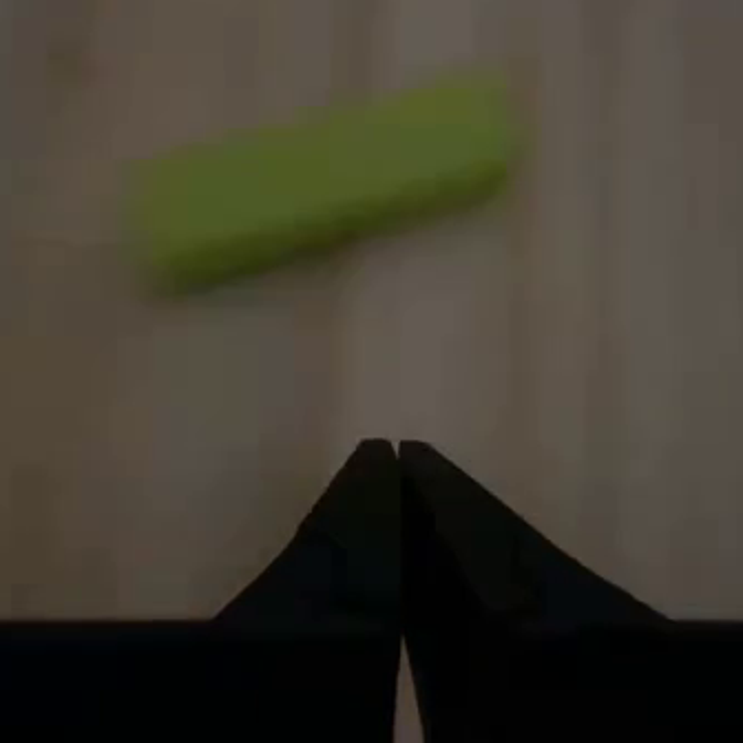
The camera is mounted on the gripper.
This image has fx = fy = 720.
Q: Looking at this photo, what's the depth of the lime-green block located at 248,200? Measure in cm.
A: about 13.5 centimetres
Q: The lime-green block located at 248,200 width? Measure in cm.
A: about 2.5 centimetres
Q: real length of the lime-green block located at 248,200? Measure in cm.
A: about 7.7 centimetres
